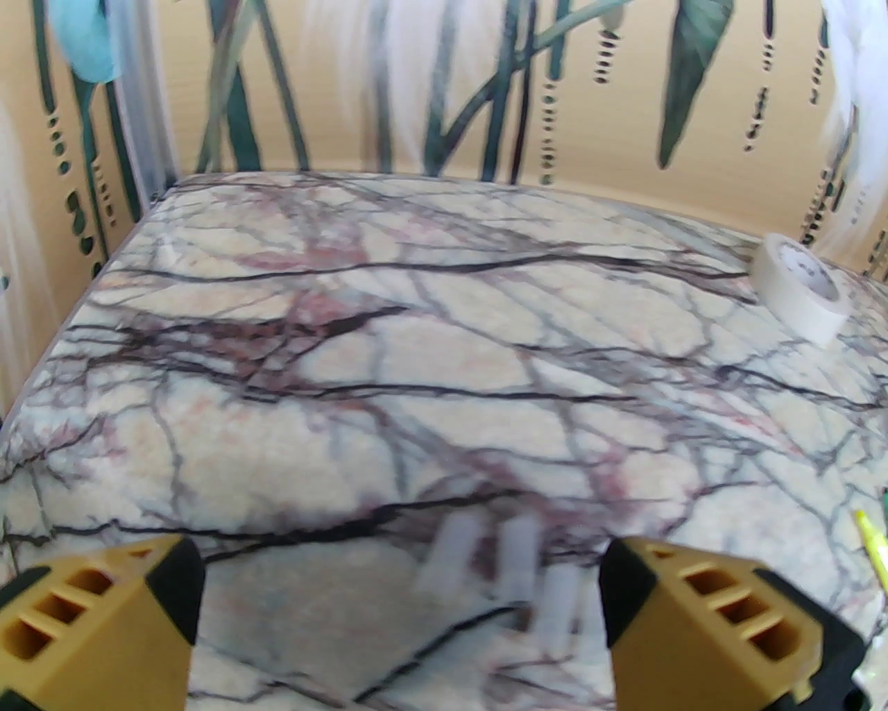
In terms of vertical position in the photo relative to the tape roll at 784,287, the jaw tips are further down.
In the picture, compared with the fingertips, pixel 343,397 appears higher.
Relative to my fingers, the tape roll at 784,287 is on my right.
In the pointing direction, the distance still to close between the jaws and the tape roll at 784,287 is 187 mm.
